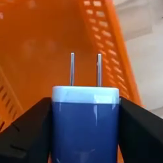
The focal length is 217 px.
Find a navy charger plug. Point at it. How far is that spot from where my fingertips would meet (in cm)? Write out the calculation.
Where the fingertips would meet: at (84, 104), depth ≈ 11.0 cm
Navy charger plug: at (84, 126), depth ≈ 8.1 cm
Ahead = object depth - fingertip depth = 8.1 - 11.0 = -2.9 cm
Right of the fingertips ≈ -0.3 cm
Down from the fingertips ≈ 0.3 cm
Straight-line distance = √(ahead² + right² + down²) = √((-2.9)² + (-0.3)² + 0.3²) = 2.9 cm
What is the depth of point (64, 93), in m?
0.08
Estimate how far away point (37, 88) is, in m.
0.20
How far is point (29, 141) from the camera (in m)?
0.06
